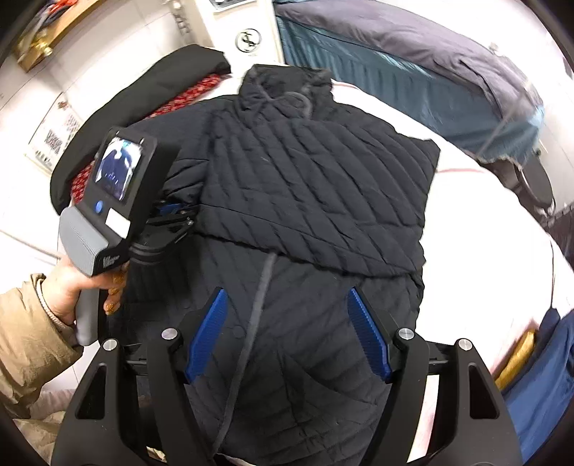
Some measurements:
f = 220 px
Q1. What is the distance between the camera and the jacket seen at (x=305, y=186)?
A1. The camera's distance to the jacket seen at (x=305, y=186) comes out to 0.265 m.

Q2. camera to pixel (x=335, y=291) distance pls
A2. From the look of it, pixel (x=335, y=291) is 0.252 m from the camera.

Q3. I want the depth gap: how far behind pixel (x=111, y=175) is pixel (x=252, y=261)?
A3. With pixel (x=111, y=175) set to zero depth, pixel (x=252, y=261) sits at 0.171 m.

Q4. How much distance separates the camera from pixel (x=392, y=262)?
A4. Measured from the camera, pixel (x=392, y=262) is 0.234 m away.

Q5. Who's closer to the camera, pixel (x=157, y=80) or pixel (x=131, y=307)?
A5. Out of pixel (x=157, y=80) and pixel (x=131, y=307), closest to the camera is pixel (x=131, y=307).

